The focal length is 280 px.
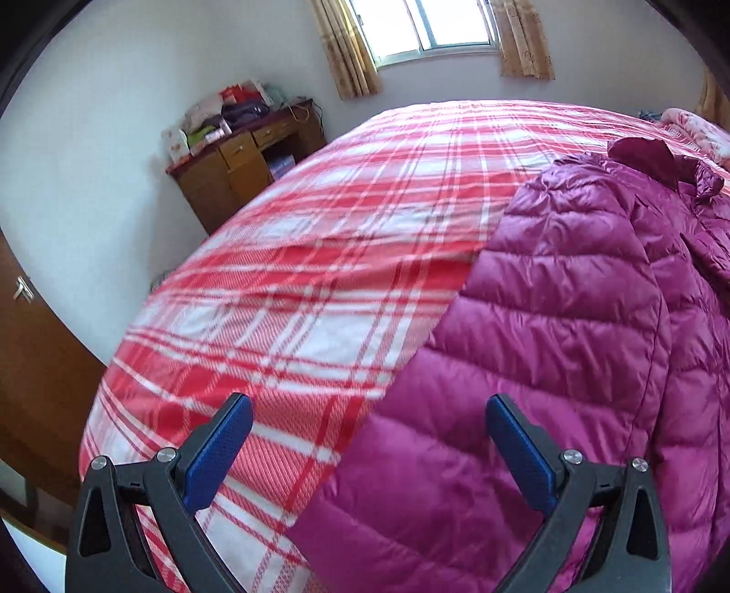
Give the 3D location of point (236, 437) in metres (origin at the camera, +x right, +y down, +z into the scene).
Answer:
(-0.051, 0.048, 0.093)

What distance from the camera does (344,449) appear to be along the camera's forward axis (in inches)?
5.32

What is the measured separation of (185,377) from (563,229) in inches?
12.72

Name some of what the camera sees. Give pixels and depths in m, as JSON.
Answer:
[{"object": "woven red-and-white plaid spread", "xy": [320, 255], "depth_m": 0.283}]

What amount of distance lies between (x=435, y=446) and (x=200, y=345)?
0.719ft

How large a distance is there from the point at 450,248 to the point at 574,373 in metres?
0.156

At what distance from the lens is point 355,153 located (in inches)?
22.13

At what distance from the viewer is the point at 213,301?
0.907ft

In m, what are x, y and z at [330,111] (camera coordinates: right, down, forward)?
(-0.322, -1.753, 1.960)

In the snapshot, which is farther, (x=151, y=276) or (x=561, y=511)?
(x=151, y=276)

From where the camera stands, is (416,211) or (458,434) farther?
(416,211)

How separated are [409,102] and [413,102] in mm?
30

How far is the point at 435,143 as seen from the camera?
0.486 meters

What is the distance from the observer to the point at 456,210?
0.933ft

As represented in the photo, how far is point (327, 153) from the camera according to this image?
2.172 ft

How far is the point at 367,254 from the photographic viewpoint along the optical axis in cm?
26.2

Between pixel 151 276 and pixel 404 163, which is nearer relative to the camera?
pixel 404 163

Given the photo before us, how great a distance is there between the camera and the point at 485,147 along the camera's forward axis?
16.40 inches
